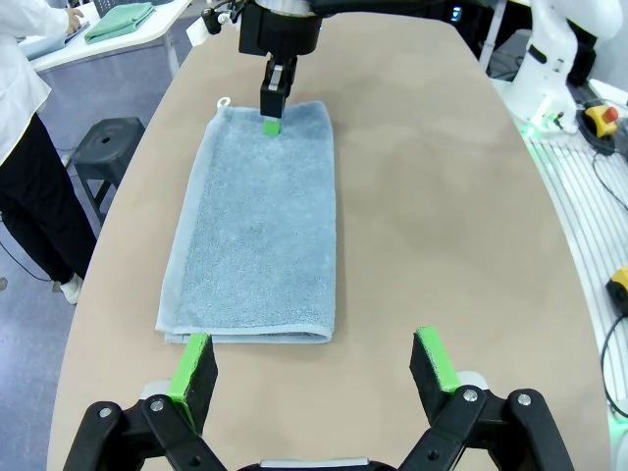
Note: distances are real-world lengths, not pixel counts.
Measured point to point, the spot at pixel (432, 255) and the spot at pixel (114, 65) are 301 cm apart.
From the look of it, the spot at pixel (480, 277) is 36 cm from the camera.
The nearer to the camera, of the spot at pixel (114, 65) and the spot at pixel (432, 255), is the spot at pixel (432, 255).
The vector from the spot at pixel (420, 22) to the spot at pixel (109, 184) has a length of 149 cm.
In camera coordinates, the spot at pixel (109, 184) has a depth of 151 cm.
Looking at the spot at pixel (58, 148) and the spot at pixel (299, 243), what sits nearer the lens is the spot at pixel (299, 243).
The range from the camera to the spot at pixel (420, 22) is 72 cm.
